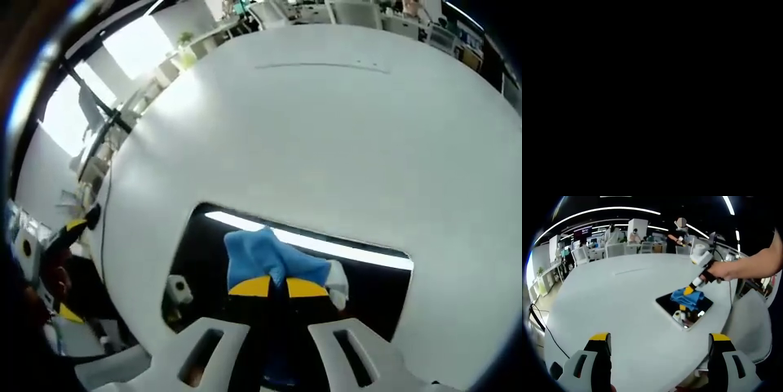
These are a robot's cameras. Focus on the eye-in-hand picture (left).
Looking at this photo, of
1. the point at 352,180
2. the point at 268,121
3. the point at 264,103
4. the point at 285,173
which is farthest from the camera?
the point at 264,103

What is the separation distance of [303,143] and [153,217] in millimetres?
229

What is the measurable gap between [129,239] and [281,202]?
0.265 m

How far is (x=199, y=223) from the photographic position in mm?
178

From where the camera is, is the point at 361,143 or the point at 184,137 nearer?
the point at 361,143

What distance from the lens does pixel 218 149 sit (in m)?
0.222

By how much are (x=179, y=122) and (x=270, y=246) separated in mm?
334

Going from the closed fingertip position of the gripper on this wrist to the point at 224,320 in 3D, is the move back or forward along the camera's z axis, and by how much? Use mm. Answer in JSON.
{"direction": "back", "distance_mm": 67}

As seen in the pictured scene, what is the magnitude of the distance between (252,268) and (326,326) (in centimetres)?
6.8

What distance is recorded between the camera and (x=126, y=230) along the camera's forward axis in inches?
9.05

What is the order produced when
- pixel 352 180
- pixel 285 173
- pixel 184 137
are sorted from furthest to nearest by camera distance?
pixel 184 137
pixel 285 173
pixel 352 180

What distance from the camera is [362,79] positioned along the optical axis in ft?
0.684

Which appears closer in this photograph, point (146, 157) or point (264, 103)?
point (264, 103)

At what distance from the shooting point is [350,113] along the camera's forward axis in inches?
7.28

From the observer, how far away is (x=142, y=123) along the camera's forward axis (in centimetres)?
42.3

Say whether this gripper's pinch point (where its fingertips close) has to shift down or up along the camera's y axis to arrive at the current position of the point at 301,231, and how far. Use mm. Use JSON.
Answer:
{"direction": "up", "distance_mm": 29}

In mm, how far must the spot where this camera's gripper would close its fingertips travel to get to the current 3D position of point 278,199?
68

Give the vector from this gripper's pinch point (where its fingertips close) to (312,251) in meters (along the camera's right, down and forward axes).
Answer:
(0.025, -0.014, 0.006)

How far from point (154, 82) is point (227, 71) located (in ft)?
15.693

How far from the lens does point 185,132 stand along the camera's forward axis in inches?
10.80

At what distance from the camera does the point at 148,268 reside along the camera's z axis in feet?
0.598

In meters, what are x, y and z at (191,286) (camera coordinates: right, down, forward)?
(-0.081, 0.090, 0.151)

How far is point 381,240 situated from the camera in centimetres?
12.2

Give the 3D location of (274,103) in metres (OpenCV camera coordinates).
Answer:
(0.008, -0.144, 0.231)

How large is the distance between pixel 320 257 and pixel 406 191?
4.26 inches

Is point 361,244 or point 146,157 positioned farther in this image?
point 146,157

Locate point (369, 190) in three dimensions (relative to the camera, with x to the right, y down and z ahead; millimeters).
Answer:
(95, -10, 143)
